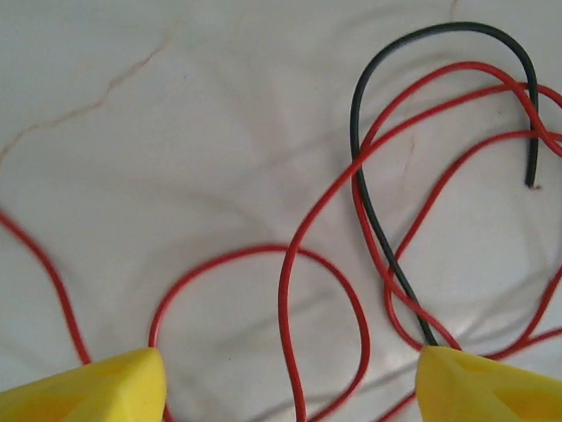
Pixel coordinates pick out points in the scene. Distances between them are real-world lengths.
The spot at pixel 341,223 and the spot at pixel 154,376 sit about 97 millimetres from each other.
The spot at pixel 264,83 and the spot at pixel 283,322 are 94 millimetres apart.
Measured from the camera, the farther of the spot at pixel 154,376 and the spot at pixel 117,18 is the spot at pixel 117,18.
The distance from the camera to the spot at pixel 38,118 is 143 millimetres.
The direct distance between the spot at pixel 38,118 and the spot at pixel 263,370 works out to 128 millimetres.
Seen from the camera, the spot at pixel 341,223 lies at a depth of 162 millimetres.
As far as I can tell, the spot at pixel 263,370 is 160 millimetres from the camera.
